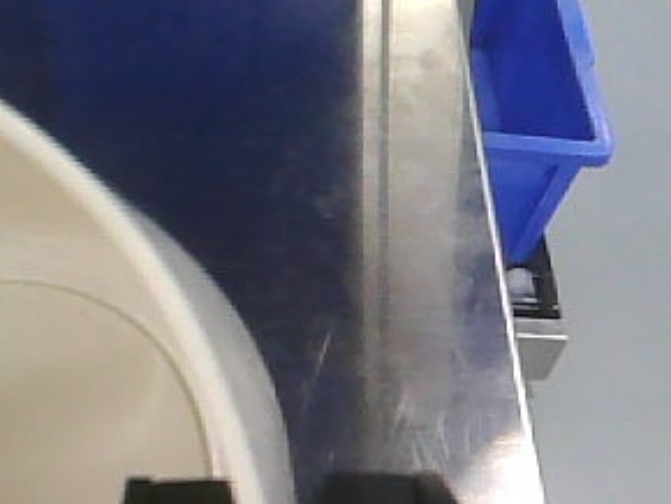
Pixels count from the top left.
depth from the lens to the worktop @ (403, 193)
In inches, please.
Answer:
15
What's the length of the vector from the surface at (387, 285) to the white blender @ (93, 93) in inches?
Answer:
no white blender visible
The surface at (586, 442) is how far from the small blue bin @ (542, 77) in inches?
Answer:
15
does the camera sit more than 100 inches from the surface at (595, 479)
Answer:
no
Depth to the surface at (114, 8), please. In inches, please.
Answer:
17
